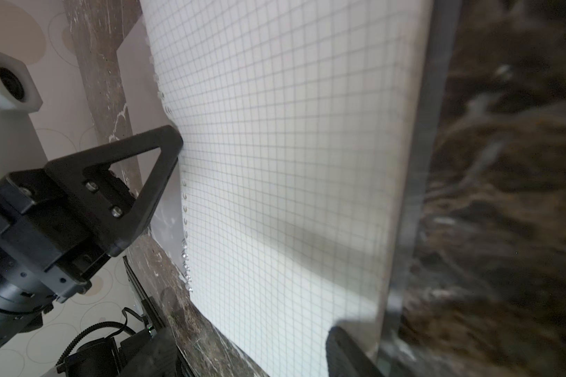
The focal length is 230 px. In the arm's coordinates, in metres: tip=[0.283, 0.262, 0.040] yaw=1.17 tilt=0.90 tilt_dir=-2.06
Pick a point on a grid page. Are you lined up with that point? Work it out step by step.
Grid page: pixel (288, 83)
Going straight down, the gripper lands at: (299, 304)
Offset right in the picture ≈ -0.011 m
Offset up in the picture ≈ 0.089 m
Picture right, in the arm's axes = (cos(yaw), sin(yaw)) = (cos(1.17), sin(1.17)) = (0.390, 0.921)
Picture up, in the arm's axes = (-sin(yaw), cos(yaw)) = (-0.921, 0.390)
Move = offset right × picture right + offset up × picture up = -0.011 × (0.390, 0.921) + 0.089 × (-0.921, 0.390) = (-0.086, 0.025) m
Goal = tip + move = (0.283, 0.262) + (-0.086, 0.025) = (0.197, 0.287) m
Distance to move = √((-0.086)² + 0.025²) = 0.090 m
Lined up (within 0.02 m)? 0.090 ≥ 0.02, so no
